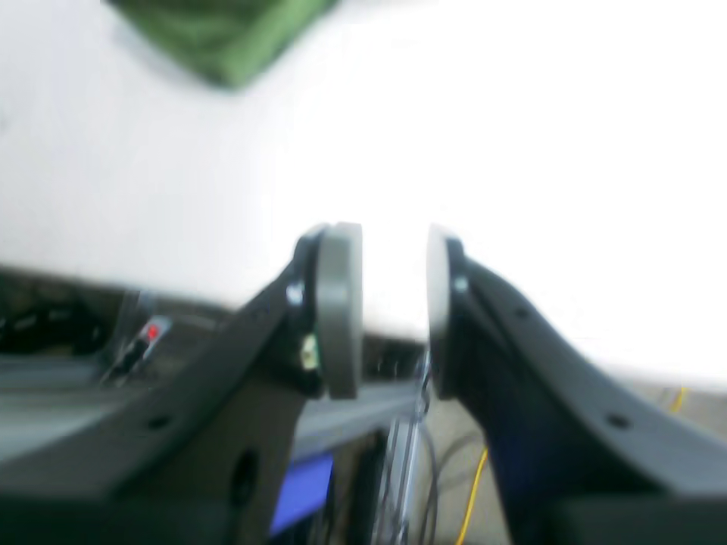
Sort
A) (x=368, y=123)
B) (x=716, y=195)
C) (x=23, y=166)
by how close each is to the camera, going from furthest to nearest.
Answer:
(x=23, y=166) > (x=368, y=123) > (x=716, y=195)

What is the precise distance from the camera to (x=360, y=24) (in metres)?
0.231

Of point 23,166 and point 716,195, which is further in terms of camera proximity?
point 23,166

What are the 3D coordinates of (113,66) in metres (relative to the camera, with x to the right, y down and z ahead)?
(-0.168, -0.139, 0.291)

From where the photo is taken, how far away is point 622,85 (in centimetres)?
17.8

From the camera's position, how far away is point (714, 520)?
0.116ft

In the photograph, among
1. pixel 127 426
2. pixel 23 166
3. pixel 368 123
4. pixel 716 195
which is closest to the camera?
pixel 127 426

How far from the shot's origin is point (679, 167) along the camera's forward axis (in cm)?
16.5

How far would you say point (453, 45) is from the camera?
209 mm

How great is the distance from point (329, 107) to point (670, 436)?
217 millimetres

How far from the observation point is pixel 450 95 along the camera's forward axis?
0.673ft

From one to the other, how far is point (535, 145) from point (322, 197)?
0.107 meters

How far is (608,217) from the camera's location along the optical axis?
0.560 feet

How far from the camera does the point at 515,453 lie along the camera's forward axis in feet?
0.241

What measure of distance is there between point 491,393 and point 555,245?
0.383 feet

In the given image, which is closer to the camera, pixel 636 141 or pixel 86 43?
pixel 636 141

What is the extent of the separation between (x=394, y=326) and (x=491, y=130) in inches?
4.10

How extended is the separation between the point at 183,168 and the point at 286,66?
0.085 metres

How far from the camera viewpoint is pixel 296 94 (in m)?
0.236

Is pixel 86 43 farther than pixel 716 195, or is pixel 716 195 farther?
pixel 86 43

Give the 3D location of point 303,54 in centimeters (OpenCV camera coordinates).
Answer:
(-3.4, -12.4, 24.0)

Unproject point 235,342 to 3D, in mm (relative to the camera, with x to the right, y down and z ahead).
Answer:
(-23, 13, 77)

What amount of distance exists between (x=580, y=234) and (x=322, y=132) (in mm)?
141
